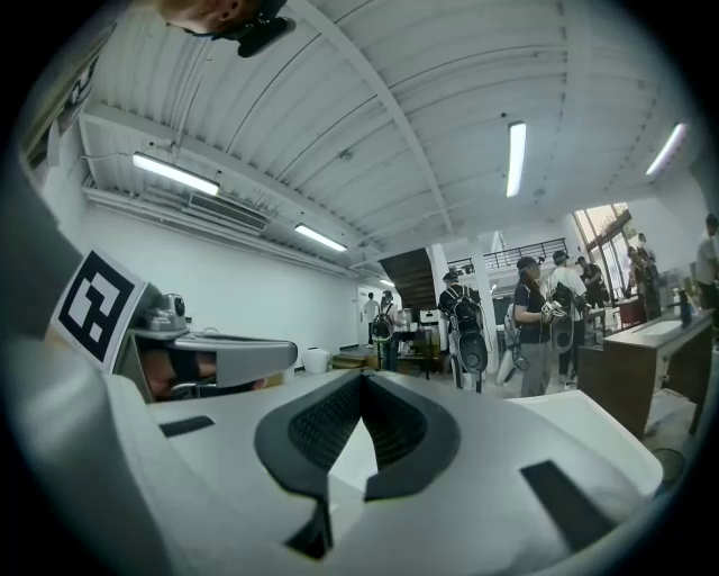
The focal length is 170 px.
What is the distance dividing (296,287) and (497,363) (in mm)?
2435

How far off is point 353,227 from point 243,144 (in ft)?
4.097

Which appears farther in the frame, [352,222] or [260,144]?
[352,222]

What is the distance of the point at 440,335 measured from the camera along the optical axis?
1812mm

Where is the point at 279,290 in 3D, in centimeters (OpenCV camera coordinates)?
(-98.5, 6.7, 193.0)

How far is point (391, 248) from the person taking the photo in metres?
2.156

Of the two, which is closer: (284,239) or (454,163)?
(454,163)

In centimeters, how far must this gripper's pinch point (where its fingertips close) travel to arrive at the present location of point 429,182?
137.3

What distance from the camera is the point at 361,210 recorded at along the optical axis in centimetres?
153.9

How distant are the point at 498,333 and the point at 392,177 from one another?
67.85 inches

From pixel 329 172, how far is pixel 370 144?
350 mm

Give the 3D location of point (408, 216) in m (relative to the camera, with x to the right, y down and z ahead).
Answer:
(0.483, -0.704, 1.642)

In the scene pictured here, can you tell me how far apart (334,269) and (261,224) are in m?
1.209

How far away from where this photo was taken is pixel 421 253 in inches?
89.46

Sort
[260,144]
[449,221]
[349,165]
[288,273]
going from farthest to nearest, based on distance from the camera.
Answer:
[288,273] → [449,221] → [349,165] → [260,144]

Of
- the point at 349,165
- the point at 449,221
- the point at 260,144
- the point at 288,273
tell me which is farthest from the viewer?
the point at 288,273

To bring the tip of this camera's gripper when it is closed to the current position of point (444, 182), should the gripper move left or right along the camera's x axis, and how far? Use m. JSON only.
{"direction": "right", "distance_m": 0.673}

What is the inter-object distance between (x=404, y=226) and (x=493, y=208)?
98.3 centimetres

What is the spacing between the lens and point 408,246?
79.73 inches

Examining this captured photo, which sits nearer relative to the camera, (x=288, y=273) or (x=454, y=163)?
(x=454, y=163)

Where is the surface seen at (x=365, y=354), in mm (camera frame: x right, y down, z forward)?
(61, 941, 2202)

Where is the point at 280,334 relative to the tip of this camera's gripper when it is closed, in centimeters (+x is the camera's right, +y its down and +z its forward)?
(-94.5, 52.9, 174.9)

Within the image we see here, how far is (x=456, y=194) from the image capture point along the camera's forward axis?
50.40 inches

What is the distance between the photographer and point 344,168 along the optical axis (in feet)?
3.426

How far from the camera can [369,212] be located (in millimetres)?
1563

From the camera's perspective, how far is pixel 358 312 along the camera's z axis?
116.68 inches

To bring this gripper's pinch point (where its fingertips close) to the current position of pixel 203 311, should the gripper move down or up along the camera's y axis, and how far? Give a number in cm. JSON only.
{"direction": "down", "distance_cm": 19.1}
